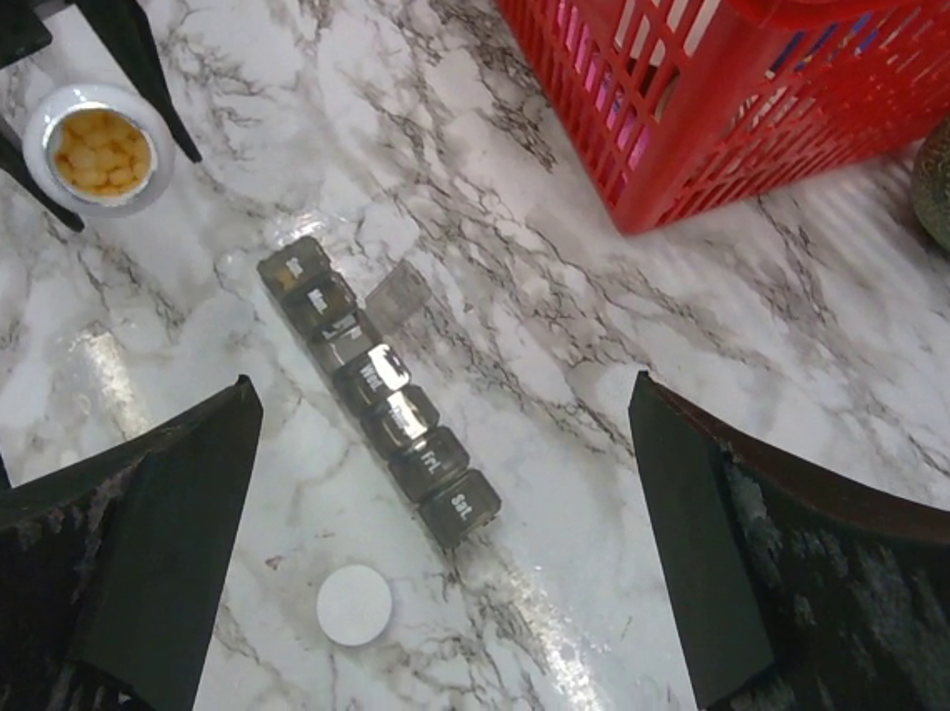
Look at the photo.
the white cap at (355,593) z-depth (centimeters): 33.6
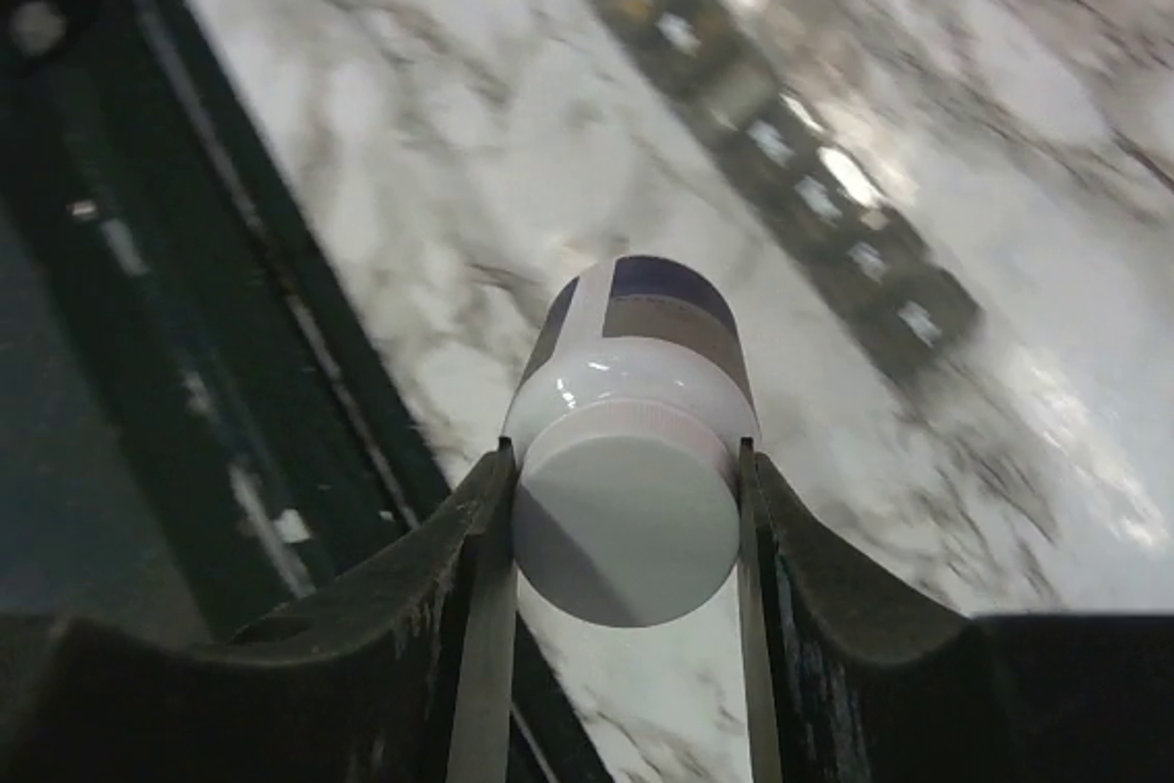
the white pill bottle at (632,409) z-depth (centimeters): 13.3
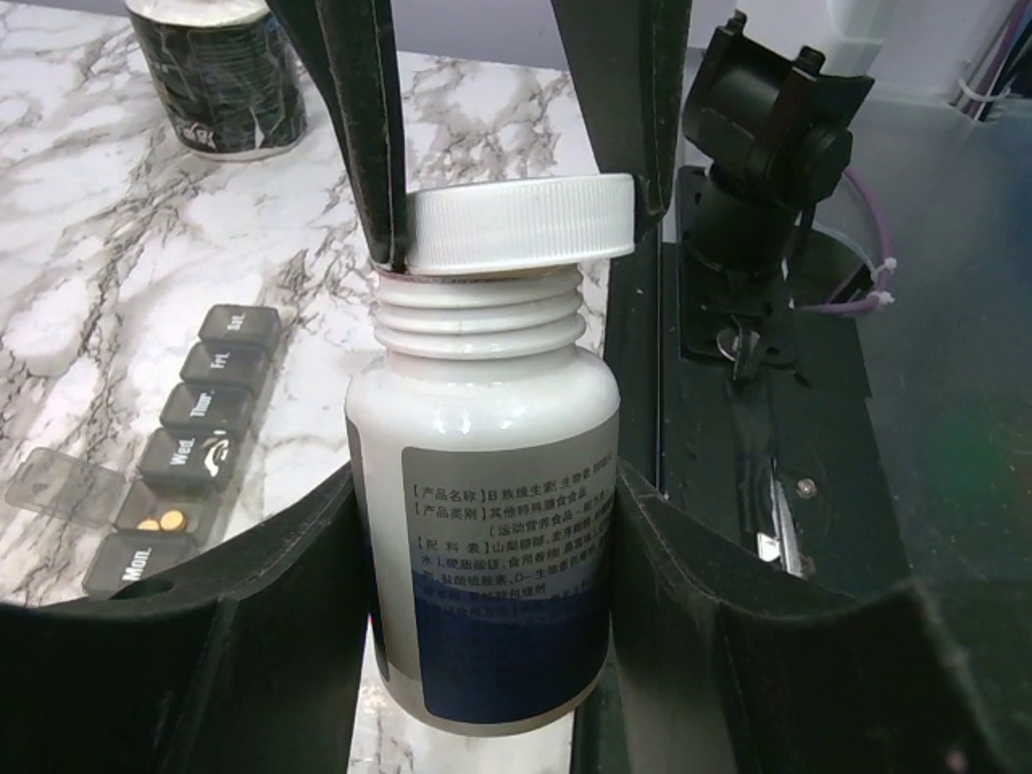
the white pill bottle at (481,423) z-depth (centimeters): 9.6
